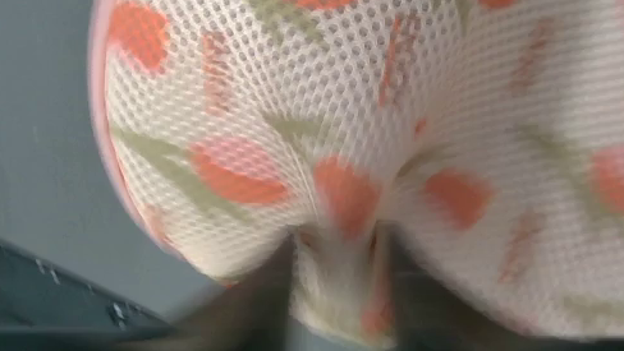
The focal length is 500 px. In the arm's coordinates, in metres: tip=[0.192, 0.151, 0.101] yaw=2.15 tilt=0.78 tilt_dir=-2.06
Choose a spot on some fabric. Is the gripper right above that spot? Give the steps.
Fabric: at (477, 52)
Going straight down, the gripper lands at: (341, 234)
Error right in the picture ≈ 0.030 m
Error up in the picture ≈ 0.053 m
Picture right, in the arm's axes = (cos(yaw), sin(yaw)) = (cos(2.15), sin(2.15)) = (-0.547, 0.837)
Picture up, in the arm's axes = (-sin(yaw), cos(yaw)) = (-0.837, -0.547)
Move = error right * picture right + error up * picture up = 0.030 * (-0.547, 0.837) + 0.053 * (-0.837, -0.547) = (-0.061, -0.004) m
New position = tip + move = (0.192, 0.151) + (-0.061, -0.004) = (0.131, 0.147) m
Distance to move = sqrt((-0.061)^2 + (-0.004)^2) = 0.061 m
Lined up (within 0.02 m)? 0.061 >= 0.02, so no
